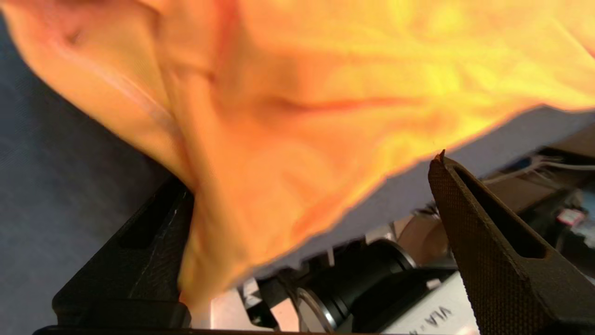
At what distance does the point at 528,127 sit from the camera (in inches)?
12.19

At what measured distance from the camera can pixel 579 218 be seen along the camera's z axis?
45.6 centimetres

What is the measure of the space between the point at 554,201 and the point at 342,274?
0.35 metres

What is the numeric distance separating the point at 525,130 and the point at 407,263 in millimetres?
238

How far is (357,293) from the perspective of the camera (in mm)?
421

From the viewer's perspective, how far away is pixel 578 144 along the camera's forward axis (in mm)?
1013

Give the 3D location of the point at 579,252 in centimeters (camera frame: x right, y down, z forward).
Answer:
(42.2, 12.1, 44.3)

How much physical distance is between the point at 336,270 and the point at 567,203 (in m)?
0.38

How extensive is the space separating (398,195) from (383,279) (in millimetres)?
236

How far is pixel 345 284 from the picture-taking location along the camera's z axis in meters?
0.44

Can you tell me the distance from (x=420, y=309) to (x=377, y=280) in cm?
7.5

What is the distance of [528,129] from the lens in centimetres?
31.2

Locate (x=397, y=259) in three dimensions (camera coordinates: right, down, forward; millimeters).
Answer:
(155, 134, 462)

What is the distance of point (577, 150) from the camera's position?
40.39 inches

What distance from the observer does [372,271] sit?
448 mm

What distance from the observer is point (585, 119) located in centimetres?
37.8

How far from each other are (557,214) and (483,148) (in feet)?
1.01

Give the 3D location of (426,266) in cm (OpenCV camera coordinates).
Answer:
(18.0, 13.2, 41.7)
